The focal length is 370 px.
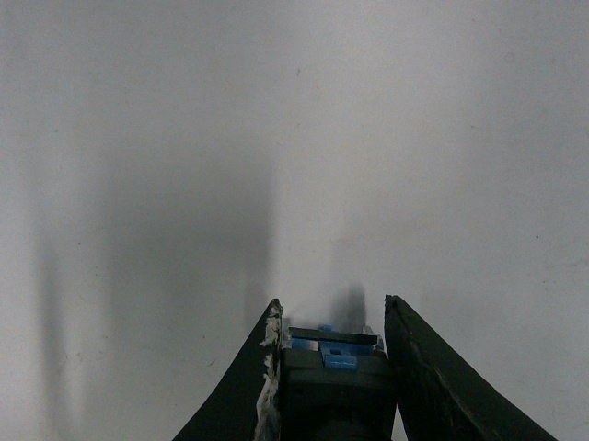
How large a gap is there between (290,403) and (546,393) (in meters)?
0.093

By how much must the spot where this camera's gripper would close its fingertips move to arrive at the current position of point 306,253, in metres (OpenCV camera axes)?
(-0.008, -0.016, 0.011)

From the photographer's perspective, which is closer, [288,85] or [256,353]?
[256,353]

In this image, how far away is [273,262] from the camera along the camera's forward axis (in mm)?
111

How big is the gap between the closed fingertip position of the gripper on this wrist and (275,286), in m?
0.021

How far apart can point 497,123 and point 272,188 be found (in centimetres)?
7.2

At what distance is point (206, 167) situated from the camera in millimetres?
109

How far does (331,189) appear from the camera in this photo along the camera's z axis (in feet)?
0.363

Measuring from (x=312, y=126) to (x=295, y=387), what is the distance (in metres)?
0.071

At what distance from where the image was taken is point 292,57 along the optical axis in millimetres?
108

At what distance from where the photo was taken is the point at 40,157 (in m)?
0.106

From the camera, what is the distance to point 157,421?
4.47 inches

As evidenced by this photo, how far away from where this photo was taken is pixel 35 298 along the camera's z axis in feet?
0.358

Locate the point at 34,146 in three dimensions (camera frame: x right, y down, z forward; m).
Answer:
(-0.076, -0.024, 0.106)

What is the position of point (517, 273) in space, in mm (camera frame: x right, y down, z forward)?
(69, 14, 118)

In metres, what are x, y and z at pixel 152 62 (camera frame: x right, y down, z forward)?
(-0.043, -0.048, 0.106)

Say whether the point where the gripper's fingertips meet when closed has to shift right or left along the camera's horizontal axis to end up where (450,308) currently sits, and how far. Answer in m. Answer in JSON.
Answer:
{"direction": "right", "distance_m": 0.038}

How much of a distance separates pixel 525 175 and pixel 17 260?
0.510ft

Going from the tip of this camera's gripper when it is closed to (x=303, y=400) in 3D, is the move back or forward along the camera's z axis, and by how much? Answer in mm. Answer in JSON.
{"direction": "back", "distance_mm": 19}

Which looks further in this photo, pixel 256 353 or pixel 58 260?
pixel 58 260

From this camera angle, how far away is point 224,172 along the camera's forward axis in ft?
0.357

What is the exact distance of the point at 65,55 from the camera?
105mm

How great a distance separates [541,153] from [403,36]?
5.7cm
